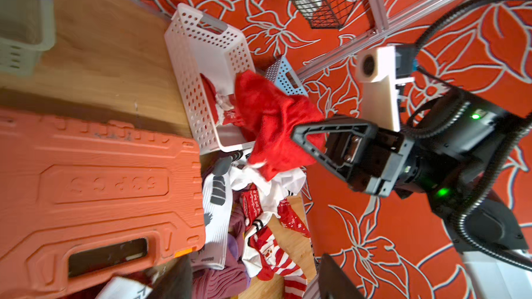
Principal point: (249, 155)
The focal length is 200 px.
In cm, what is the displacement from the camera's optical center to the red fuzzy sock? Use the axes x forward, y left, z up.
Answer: (21.2, -1.9, 3.4)
